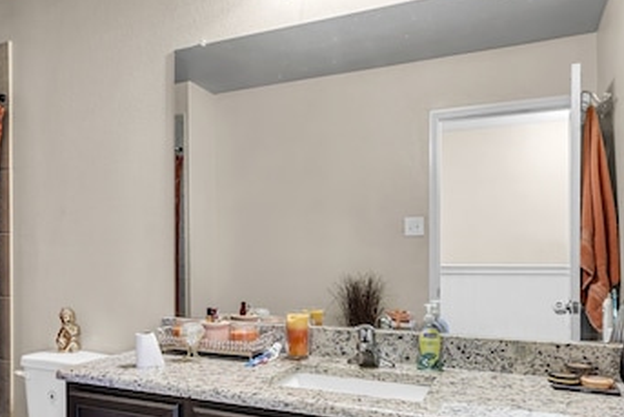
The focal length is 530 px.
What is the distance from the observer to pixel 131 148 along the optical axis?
2.28m

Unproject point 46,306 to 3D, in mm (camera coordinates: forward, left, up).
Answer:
(2425, 1293, -477)

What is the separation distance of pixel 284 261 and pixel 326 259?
17 cm

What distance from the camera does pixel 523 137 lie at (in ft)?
5.86

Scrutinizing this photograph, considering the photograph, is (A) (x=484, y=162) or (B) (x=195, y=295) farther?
(B) (x=195, y=295)

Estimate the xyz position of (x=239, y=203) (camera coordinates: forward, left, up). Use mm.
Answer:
(2097, 296, 17)

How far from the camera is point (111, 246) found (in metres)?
2.30

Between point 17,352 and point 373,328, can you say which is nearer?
point 373,328

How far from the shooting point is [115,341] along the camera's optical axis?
7.45 feet

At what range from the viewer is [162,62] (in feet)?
7.37

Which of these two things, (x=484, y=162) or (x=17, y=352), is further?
(x=17, y=352)

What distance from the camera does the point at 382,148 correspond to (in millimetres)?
1922

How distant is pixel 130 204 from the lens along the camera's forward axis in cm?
227

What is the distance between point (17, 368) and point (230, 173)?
1535 mm

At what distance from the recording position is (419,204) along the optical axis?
1877 millimetres

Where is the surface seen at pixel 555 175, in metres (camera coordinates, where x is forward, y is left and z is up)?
(1.75, -0.73, 0.09)

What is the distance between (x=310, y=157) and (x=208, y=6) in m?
0.77

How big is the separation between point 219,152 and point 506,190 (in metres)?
1.06

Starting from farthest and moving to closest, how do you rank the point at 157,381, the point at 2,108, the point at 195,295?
the point at 2,108 > the point at 195,295 > the point at 157,381

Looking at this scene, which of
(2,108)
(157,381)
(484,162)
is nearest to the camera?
(157,381)

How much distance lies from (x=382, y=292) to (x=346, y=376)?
0.33m

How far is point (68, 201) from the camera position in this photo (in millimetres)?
2405

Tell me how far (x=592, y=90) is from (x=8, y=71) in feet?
8.24
